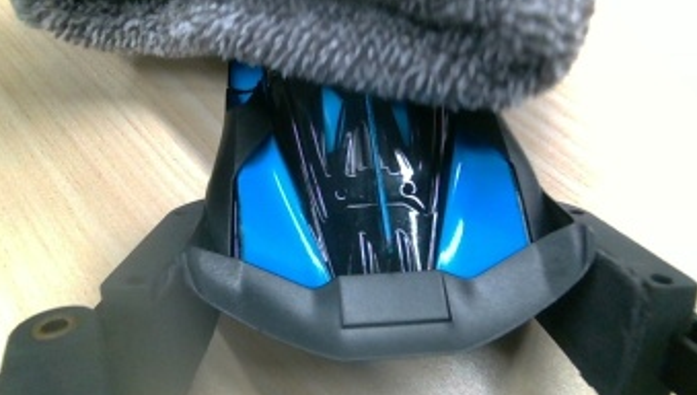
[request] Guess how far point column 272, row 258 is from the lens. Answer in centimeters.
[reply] It's 6.6 centimeters away.
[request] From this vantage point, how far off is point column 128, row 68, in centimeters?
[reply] Point column 128, row 68 sits about 14.0 centimeters away.
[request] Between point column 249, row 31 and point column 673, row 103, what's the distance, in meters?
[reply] ~0.125 meters
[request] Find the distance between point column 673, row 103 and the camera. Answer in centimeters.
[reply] The camera is 13.6 centimeters from point column 673, row 103.
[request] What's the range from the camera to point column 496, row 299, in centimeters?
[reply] 6.2 centimeters from the camera.
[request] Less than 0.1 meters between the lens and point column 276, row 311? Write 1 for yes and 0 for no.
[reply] 1
